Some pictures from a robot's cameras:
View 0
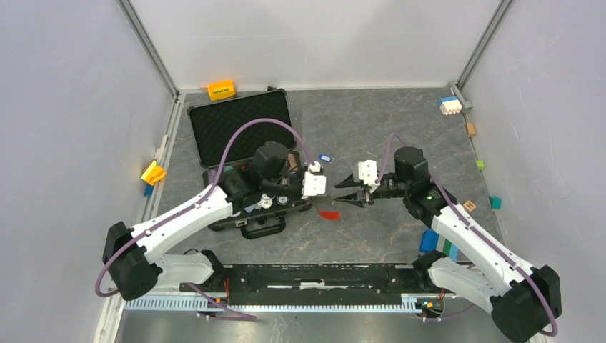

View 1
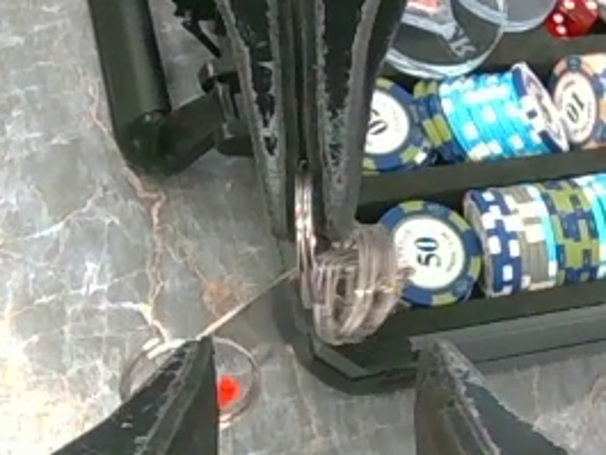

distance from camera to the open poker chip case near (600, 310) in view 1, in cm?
Looks like 34.4 cm.

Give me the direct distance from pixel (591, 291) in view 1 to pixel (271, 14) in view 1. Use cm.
My estimate is 24.3 cm.

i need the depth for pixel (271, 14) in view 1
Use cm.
That's 13.8 cm.

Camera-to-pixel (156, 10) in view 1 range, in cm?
I'd estimate 42.2 cm.

